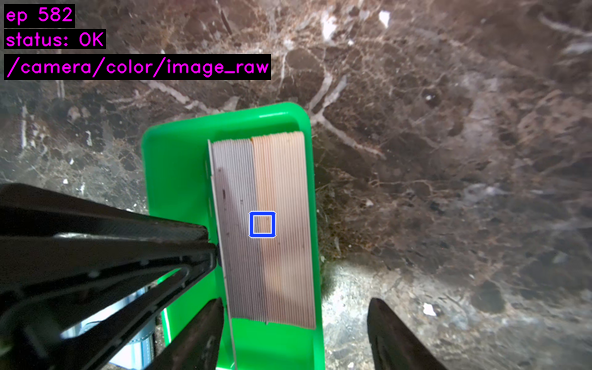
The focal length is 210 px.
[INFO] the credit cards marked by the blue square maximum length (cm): 8.4
